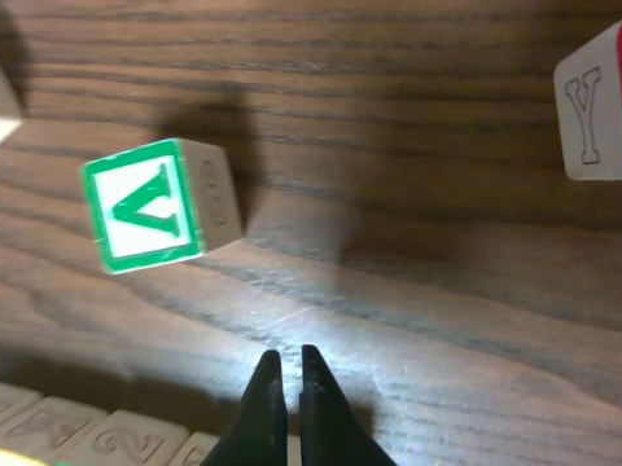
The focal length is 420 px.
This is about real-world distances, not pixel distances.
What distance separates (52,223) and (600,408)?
0.584 feet

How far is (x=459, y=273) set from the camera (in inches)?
4.73

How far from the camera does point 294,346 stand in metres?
0.131

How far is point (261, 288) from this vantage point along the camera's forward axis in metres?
0.131

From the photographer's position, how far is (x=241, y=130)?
0.126m

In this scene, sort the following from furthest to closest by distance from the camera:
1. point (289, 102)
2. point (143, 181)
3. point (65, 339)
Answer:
point (65, 339) > point (289, 102) > point (143, 181)

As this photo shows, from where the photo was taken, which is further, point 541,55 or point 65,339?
point 65,339

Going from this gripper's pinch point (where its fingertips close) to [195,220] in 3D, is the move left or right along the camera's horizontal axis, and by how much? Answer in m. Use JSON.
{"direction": "left", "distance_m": 0.021}

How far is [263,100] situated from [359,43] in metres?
0.031

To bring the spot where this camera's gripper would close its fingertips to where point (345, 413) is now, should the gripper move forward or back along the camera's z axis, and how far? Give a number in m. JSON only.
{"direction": "back", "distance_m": 0.028}

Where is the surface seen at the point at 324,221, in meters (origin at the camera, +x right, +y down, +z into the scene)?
(0.004, -0.003, 0.125)

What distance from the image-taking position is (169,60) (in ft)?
0.419

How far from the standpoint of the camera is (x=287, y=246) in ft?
0.420

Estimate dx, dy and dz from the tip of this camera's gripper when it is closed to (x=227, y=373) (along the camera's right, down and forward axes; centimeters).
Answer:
(-2.0, 1.2, 4.2)

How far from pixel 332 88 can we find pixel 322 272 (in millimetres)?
54

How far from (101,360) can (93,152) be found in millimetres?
74

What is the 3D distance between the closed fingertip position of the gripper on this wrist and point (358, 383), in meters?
0.042

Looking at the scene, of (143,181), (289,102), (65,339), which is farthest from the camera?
(65,339)

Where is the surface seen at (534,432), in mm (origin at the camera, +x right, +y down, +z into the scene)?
(62, 56, 121)

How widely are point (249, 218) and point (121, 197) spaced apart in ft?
0.129

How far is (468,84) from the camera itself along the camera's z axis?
11.4 cm

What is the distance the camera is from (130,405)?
14.5 cm

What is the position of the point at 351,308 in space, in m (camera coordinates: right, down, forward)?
(0.012, 0.023, 0.127)

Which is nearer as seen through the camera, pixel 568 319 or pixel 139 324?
pixel 568 319

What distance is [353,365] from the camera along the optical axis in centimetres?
12.9

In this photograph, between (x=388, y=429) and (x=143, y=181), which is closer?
(x=143, y=181)

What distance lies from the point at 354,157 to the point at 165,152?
52 millimetres
